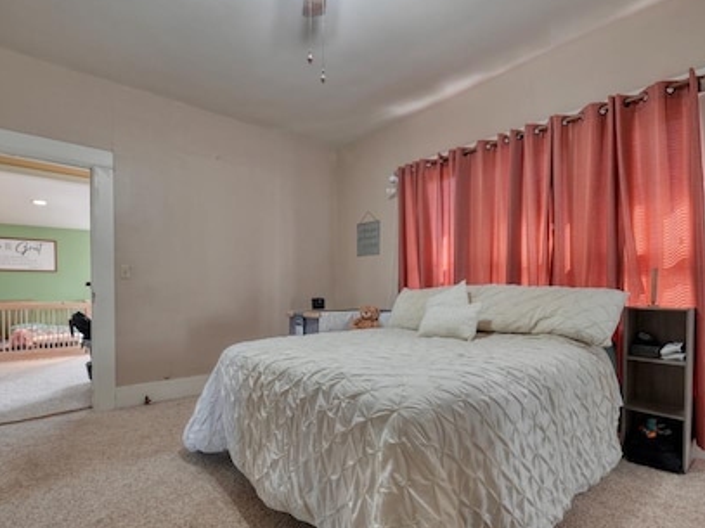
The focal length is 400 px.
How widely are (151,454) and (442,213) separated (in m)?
2.80

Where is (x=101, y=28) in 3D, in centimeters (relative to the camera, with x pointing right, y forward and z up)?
(-160, 274, 148)

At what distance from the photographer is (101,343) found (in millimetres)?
3228

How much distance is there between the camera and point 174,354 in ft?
11.9

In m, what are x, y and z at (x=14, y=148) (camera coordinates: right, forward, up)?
(-2.42, 2.99, 0.81)

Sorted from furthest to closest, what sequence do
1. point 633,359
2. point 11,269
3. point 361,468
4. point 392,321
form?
point 11,269, point 392,321, point 633,359, point 361,468

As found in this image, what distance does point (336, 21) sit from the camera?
8.60 feet

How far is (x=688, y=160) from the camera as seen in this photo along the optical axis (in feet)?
7.30

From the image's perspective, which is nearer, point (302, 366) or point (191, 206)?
point (302, 366)

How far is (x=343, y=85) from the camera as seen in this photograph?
341cm

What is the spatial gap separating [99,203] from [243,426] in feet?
8.15

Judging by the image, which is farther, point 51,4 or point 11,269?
point 11,269

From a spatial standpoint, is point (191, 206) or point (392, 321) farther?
point (191, 206)

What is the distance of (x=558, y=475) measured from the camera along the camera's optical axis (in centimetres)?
149

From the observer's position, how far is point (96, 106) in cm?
338

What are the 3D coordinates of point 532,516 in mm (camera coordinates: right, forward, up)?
(644, 1326, -909)

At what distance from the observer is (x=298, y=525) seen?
155 centimetres

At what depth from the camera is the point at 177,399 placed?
353 centimetres

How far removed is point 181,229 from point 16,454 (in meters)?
2.09

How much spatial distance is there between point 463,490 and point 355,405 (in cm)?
42

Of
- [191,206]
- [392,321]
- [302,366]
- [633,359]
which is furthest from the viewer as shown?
[191,206]

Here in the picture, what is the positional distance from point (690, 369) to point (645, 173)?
1.14 metres

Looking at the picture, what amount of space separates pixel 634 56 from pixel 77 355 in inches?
292
